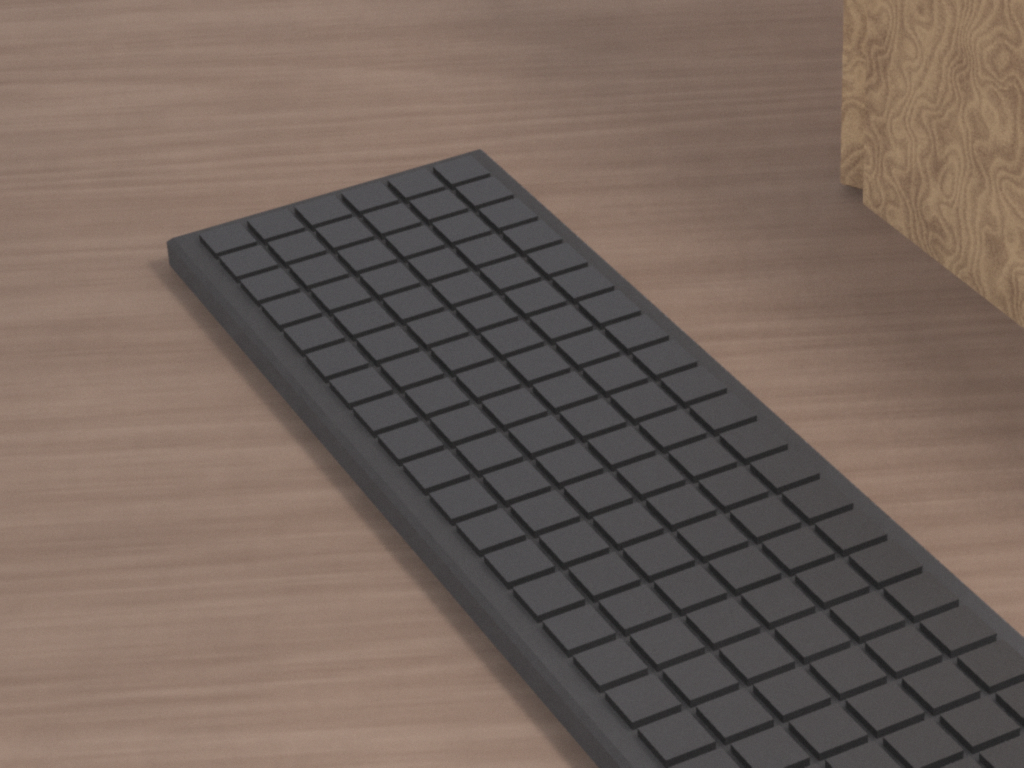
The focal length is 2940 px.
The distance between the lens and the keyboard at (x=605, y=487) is 92.6 cm.
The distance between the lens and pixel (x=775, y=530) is 90.3 cm.
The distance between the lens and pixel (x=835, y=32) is 122.1 cm.
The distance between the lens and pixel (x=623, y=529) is 90.7 cm.
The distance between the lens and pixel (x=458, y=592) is 90.1 cm.
